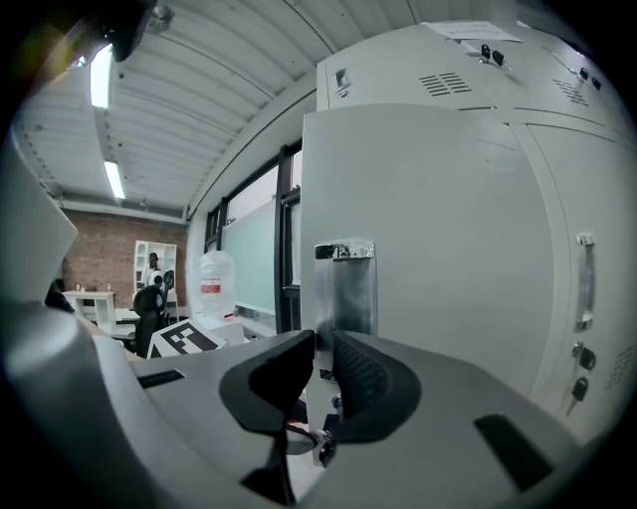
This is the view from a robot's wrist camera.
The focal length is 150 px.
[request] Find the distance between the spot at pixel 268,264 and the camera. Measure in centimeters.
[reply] 155cm
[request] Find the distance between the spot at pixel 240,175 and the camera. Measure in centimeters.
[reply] 196cm
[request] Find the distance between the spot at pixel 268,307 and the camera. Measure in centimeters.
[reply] 152cm
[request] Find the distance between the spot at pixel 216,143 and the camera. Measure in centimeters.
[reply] 155cm
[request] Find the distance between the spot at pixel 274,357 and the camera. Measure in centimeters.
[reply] 7cm
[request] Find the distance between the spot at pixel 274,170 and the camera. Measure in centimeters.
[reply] 169cm
